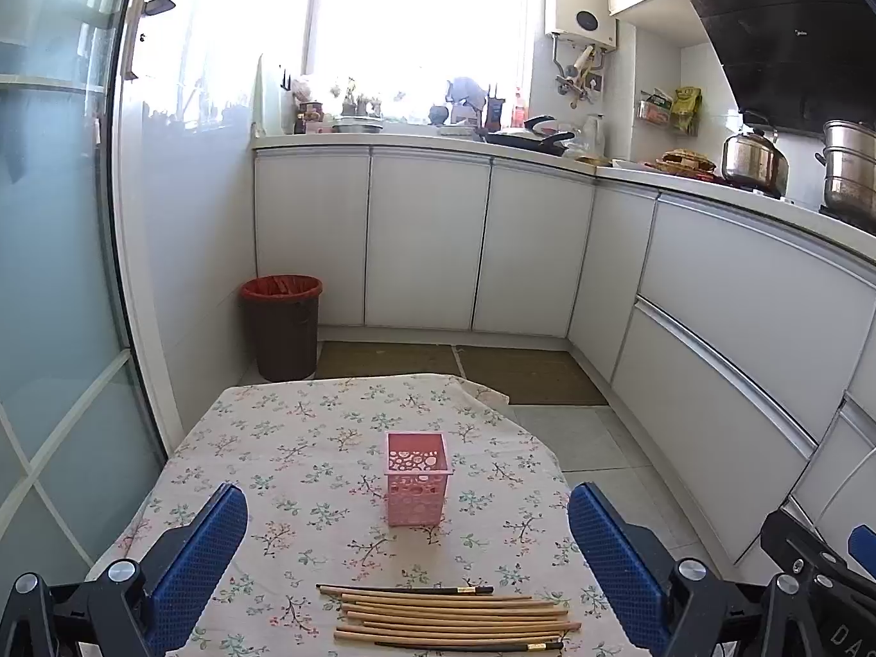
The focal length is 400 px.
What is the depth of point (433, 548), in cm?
45.7
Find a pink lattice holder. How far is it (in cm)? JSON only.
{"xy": [426, 492], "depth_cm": 45.1}
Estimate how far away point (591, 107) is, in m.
1.463
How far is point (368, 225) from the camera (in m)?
1.274
